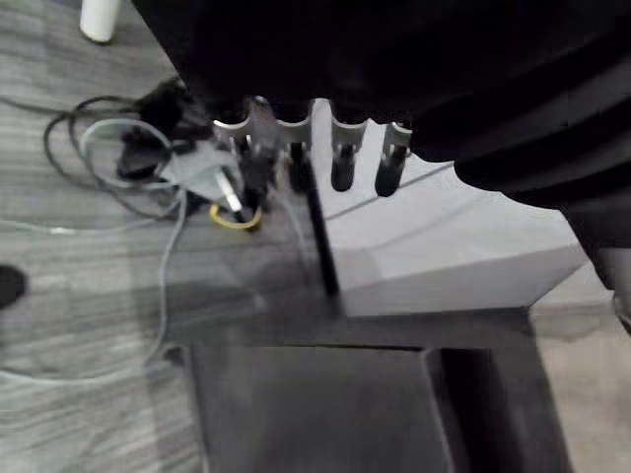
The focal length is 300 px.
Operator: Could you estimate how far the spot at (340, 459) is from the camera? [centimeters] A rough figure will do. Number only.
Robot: 17
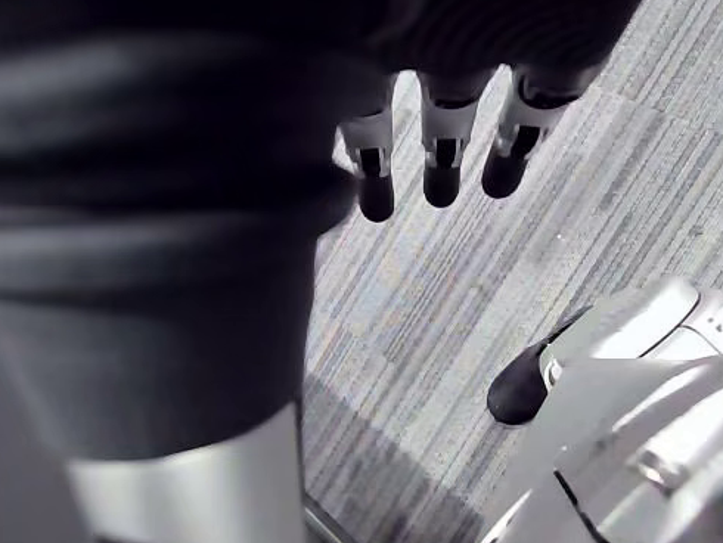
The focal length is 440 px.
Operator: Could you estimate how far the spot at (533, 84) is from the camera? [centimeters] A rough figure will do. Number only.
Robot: 10
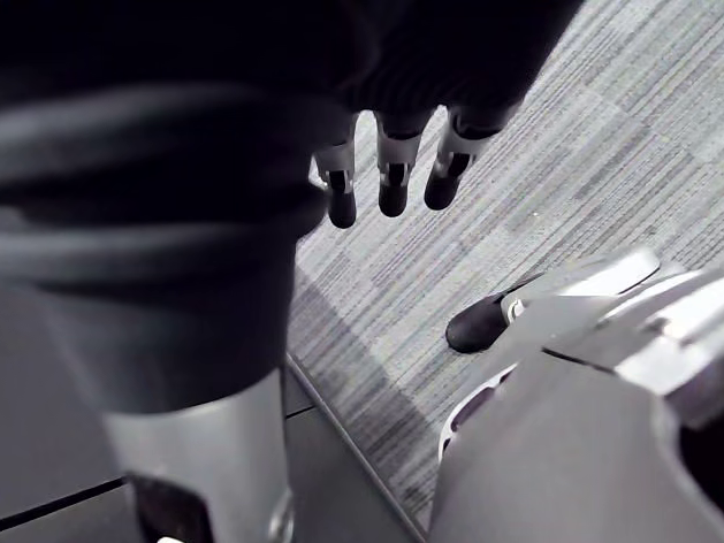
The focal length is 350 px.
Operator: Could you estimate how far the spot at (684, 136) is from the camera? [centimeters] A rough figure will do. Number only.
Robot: 53
